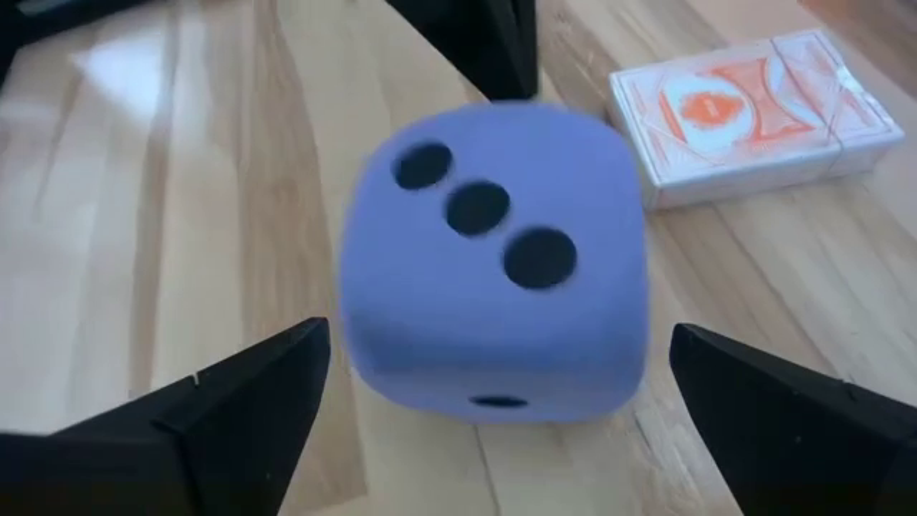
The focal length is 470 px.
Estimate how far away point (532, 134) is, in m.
0.125
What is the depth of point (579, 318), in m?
0.102
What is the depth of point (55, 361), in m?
0.220
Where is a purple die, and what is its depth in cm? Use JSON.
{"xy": [495, 260], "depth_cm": 11.0}
